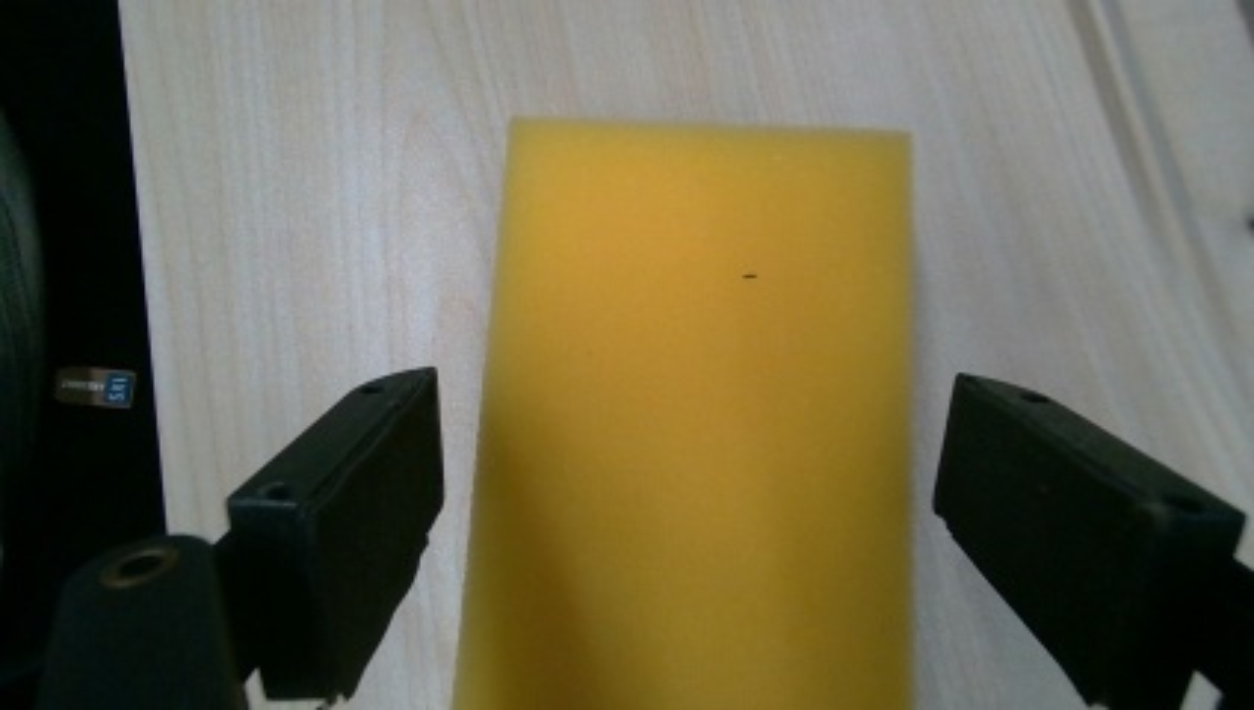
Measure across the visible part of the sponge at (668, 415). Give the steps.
Actual size ~ 6.8 cm
Edges: (482, 414), (908, 417)
Size in pixels = sqrt((908 - 482)**2 + (417 - 414)**2) = 426 px
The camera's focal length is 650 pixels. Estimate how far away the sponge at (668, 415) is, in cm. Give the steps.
Distance from the camera = focal length * actual size / size in pixels = 650 * 6.8 / 426 = 10.4 cm
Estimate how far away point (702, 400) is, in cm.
10.3
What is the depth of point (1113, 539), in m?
0.055
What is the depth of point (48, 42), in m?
0.260
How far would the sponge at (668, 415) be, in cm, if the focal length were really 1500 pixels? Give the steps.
Distance from the camera = focal length * actual size / size in pixels = 1500 * 6.8 / 426 = 23.9 cm
